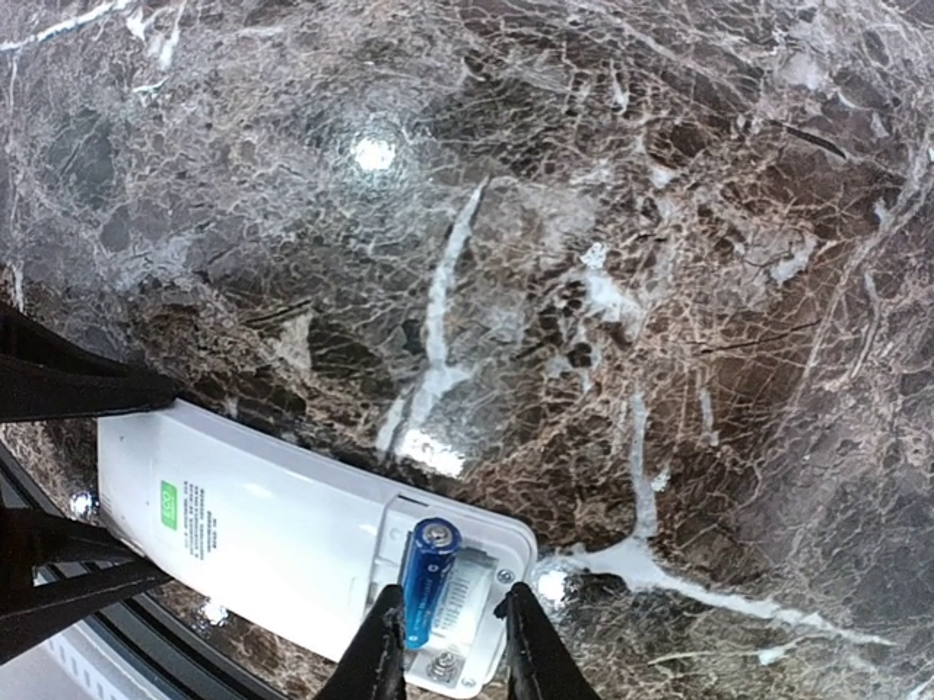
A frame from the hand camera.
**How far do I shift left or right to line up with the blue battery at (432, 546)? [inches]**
Taken left-right from the claw, the blue battery at (432, 546) is located 0.2 in to the left.

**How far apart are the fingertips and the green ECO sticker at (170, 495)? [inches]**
Distance from the claw tips to the green ECO sticker at (170, 495) is estimated at 3.4 in.

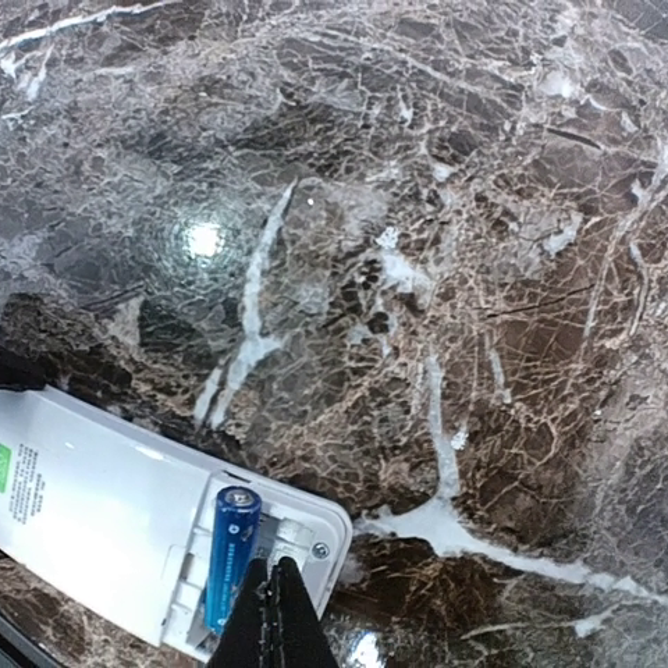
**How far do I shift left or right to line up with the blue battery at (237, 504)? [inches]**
Taken left-right from the claw, the blue battery at (237, 504) is located 0.3 in to the left.

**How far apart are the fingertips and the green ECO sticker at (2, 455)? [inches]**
Distance from the claw tips to the green ECO sticker at (2, 455) is estimated at 3.5 in.

